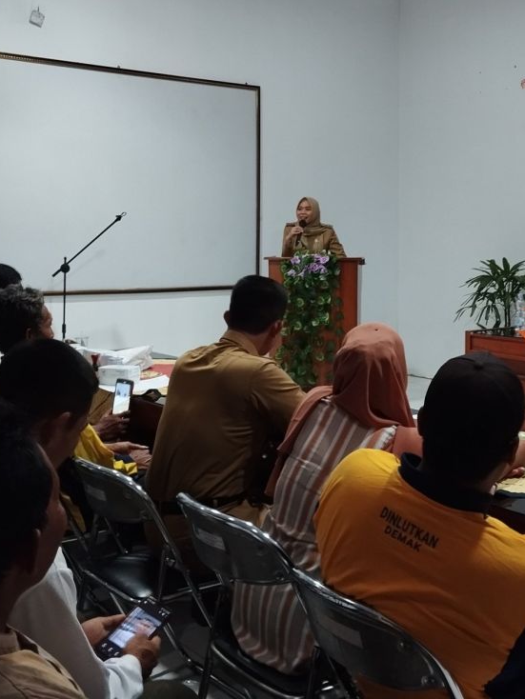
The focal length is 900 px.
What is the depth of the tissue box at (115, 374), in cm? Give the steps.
Endpoints: (97, 375), (140, 375)
Physical size ≈ 18.3 cm
Size in the image = 140 - 97 = 43 px
Depth = focal length · physical size / size in the image = 900 · 18.3 / 43 = 383.0 cm
